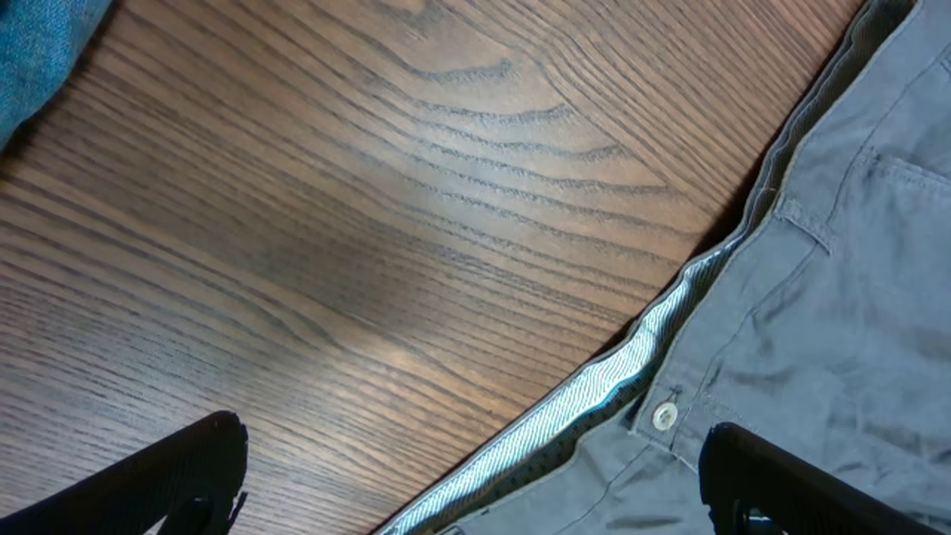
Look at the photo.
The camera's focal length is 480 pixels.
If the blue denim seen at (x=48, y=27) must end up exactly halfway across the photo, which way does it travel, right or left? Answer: Right.
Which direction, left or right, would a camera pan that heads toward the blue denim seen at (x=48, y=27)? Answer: Left.
